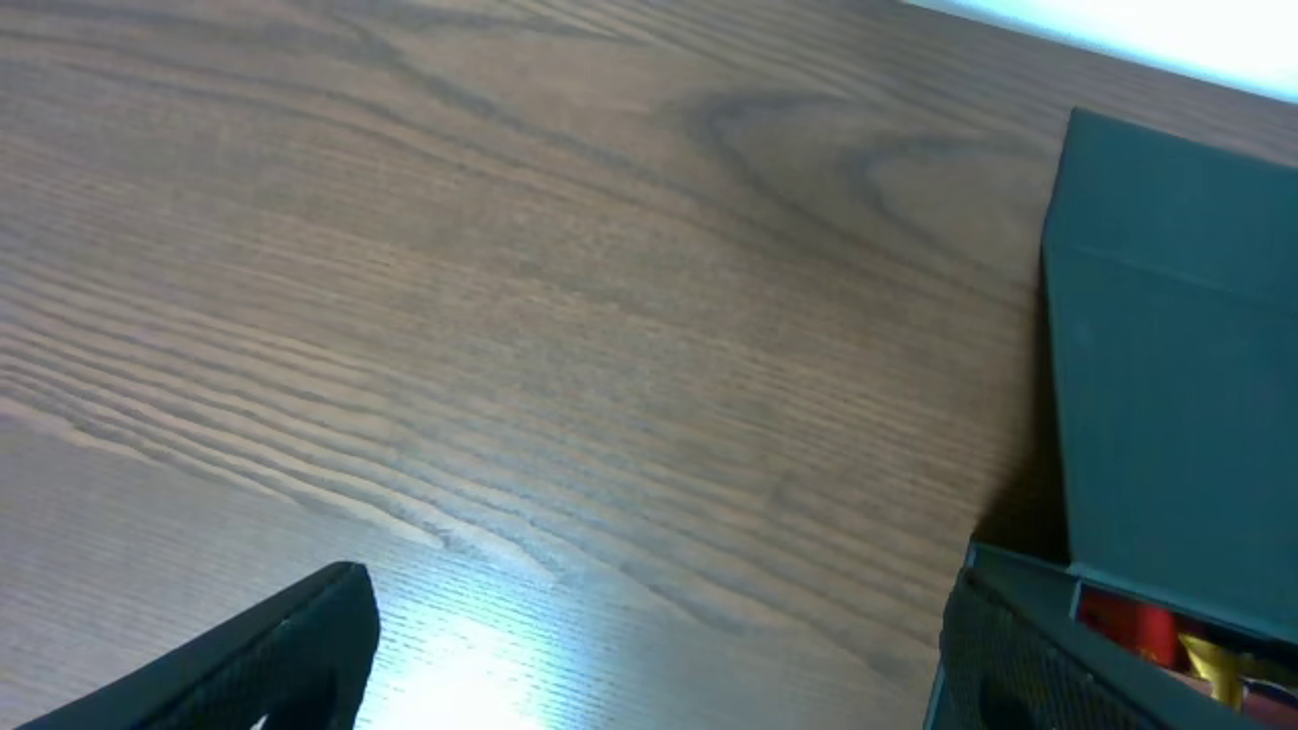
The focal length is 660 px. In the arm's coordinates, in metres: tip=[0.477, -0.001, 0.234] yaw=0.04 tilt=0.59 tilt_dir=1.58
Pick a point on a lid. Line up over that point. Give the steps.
Lid: pixel (1169, 246)
Where the gripper would land: (639, 496)
Error right in the picture ≈ 0.282 m
Error up in the picture ≈ 0.134 m
Picture right, in the arm's axes = (cos(yaw), sin(yaw)) = (cos(0.04), sin(0.04)) = (0.999, 0.040)
Picture up, in the arm's axes = (-sin(yaw), cos(yaw)) = (-0.040, 0.999)
Move = error right * picture right + error up * picture up = 0.282 * (0.999, 0.040) + 0.134 * (-0.040, 0.999) = (0.276, 0.145) m
Target = tip + move = (0.477, -0.001) + (0.276, 0.145) = (0.753, 0.144) m
Distance to move = sqrt(0.276^2 + 0.145^2) = 0.312 m
Lined up before the move (within 0.02 m)? 0.312 >= 0.02, so no
